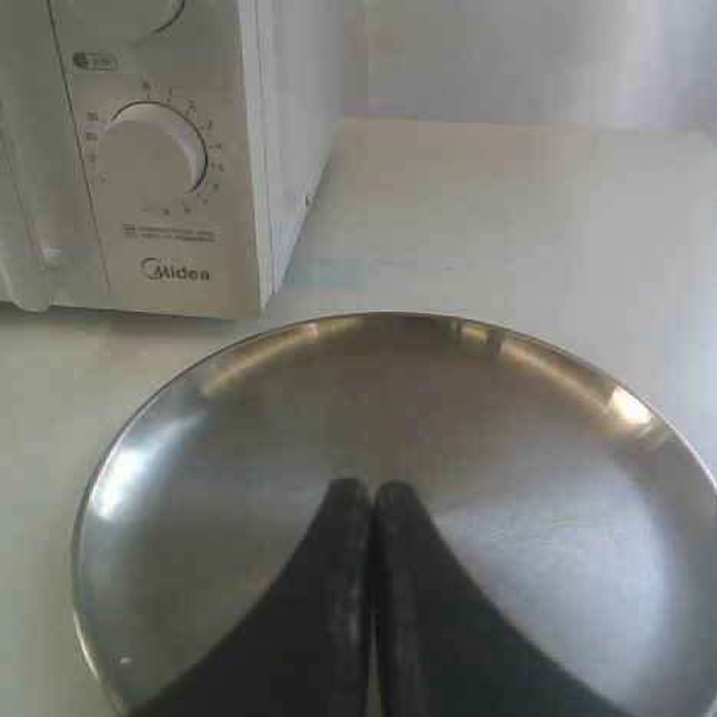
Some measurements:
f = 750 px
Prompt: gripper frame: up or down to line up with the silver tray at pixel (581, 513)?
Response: down

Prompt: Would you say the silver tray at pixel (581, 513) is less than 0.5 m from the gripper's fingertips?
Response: yes

